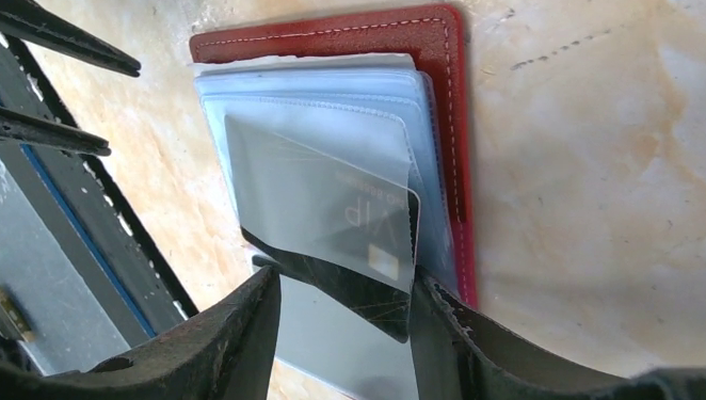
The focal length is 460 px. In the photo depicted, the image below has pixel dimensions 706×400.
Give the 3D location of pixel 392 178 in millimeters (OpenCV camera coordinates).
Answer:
(11, -6, 126)

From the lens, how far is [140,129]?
0.22m

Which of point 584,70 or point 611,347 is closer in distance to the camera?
point 584,70

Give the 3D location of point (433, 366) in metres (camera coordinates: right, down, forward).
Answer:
(0.018, 0.038, 0.103)

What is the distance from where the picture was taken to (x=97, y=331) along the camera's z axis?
39.9cm

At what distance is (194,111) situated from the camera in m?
0.19

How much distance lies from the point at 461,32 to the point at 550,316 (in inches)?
3.29

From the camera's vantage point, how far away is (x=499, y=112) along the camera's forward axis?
0.380ft

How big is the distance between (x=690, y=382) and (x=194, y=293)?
0.27 m

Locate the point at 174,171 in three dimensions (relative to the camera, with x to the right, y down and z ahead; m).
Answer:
(-0.085, -0.014, 0.220)

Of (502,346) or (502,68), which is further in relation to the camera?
(502,68)

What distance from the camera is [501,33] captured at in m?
0.11

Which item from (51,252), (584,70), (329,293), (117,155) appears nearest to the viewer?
(584,70)

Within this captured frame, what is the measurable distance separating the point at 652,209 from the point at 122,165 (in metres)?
0.24

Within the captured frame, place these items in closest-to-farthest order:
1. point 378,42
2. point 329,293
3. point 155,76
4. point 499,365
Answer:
point 499,365, point 378,42, point 329,293, point 155,76

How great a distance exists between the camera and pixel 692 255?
0.10 m

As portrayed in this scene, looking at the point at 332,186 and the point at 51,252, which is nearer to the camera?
the point at 332,186

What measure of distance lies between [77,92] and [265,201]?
0.495ft

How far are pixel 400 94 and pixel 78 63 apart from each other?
0.19m

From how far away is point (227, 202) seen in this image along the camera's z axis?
0.674 ft

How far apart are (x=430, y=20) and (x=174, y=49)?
4.38 inches

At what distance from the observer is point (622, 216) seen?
4.30 inches

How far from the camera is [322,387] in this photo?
9.10 inches
